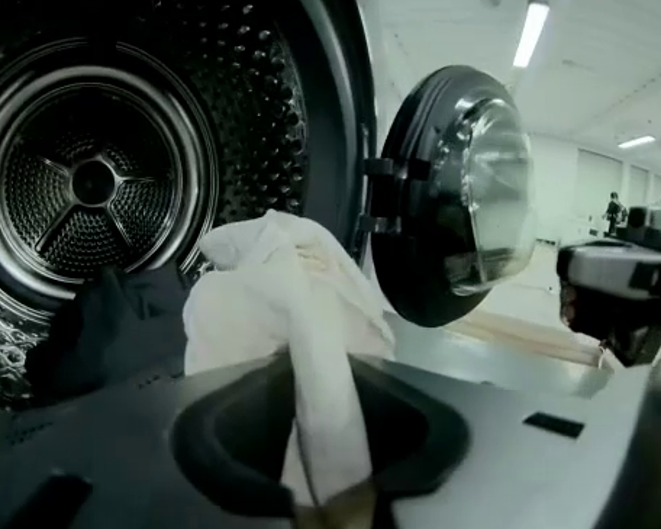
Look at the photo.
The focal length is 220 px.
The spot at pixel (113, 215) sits 33.5 cm from the camera.
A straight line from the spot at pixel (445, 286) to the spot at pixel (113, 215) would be 66.3 cm long.
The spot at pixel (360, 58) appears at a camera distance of 17.2 cm.
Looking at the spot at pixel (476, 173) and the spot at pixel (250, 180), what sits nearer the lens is the spot at pixel (476, 173).
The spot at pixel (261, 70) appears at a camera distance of 27.5 cm.
